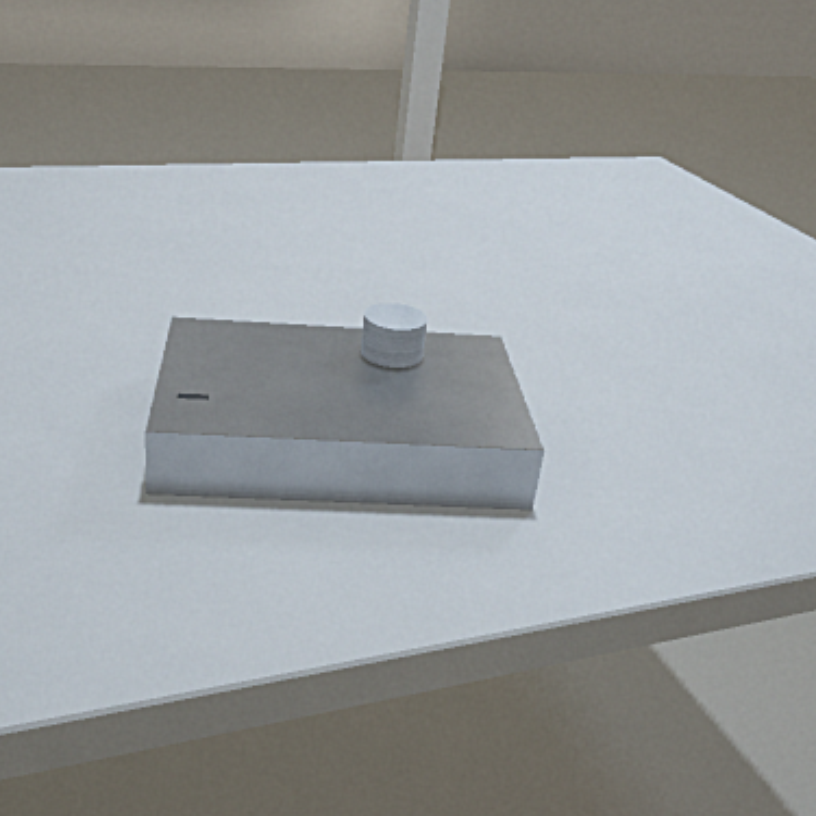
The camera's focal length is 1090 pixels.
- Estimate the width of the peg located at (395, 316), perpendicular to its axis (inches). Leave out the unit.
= 1.6
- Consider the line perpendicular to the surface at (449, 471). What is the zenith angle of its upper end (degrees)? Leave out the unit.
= 90
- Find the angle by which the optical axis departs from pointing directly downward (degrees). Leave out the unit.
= 61
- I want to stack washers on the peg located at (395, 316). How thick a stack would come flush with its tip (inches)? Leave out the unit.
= 1.0
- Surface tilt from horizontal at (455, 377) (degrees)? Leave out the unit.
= 0
